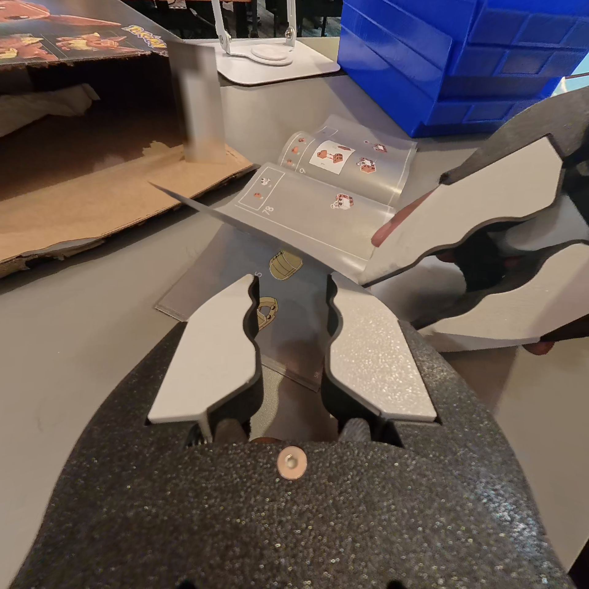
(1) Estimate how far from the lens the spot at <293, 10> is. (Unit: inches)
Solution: ~17.2 inches.
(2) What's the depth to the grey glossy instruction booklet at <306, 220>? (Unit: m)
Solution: ~0.208 meters.
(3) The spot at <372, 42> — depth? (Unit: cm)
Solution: ~37.0 centimeters.
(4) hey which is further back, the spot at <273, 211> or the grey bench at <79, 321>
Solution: The spot at <273, 211>.
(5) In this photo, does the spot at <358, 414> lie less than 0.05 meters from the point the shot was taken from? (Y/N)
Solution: N.
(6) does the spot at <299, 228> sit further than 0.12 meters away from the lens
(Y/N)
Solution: Y.
